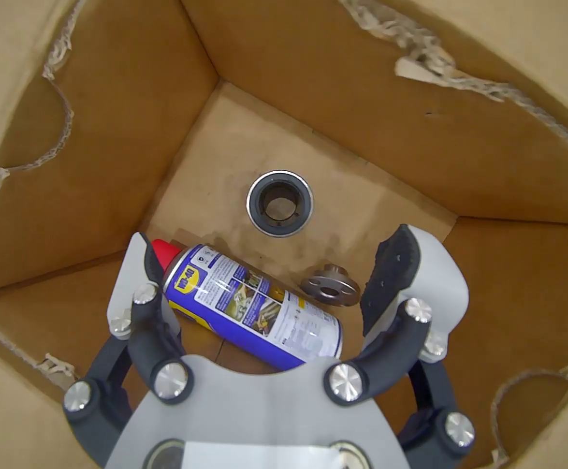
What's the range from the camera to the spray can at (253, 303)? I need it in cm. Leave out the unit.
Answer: 19.4
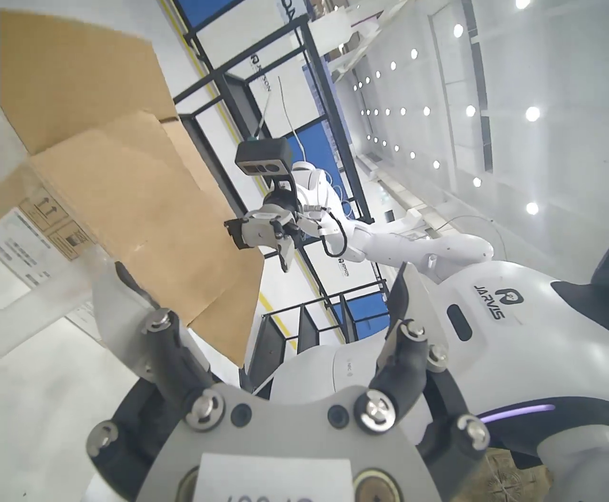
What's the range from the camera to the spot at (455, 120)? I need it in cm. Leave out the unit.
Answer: 427.2
